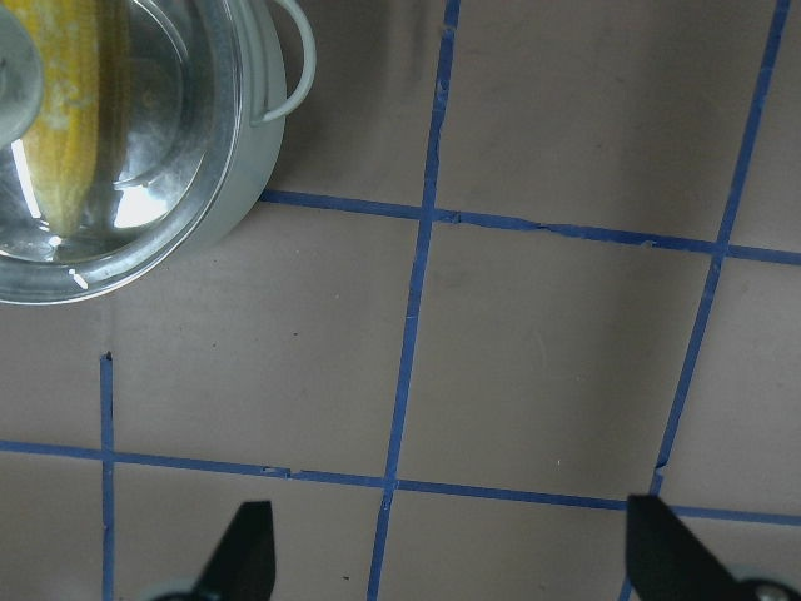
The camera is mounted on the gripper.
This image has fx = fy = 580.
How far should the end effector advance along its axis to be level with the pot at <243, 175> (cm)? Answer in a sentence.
In the gripper's forward direction, the gap from the tips to the pot at <243, 175> measures 20 cm.
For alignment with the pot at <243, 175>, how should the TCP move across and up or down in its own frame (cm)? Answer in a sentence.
The in-plane displacement from the gripper axis to the pot at <243, 175> amounts to 11 cm to the left and 11 cm up.
